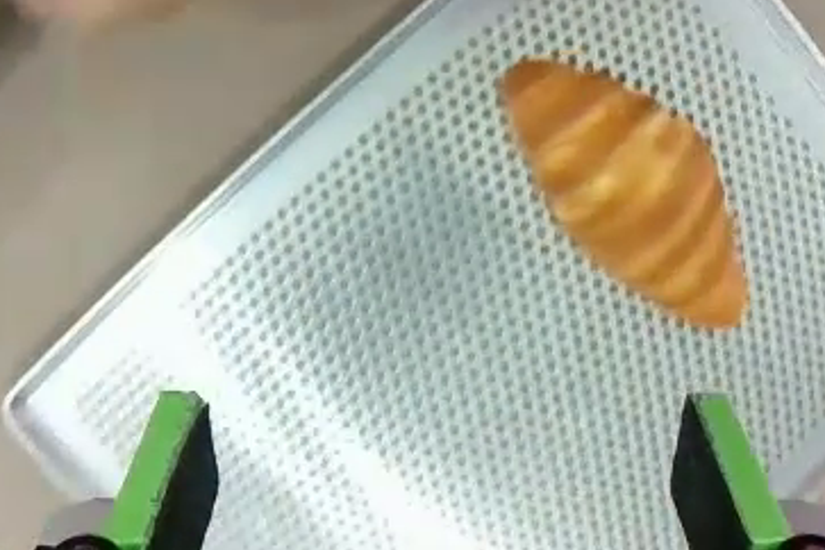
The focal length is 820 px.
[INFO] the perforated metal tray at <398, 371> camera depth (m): 0.37
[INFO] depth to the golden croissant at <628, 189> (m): 0.32
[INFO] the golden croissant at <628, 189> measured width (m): 0.07
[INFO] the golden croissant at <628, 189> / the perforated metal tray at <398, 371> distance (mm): 133
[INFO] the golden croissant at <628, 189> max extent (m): 0.15
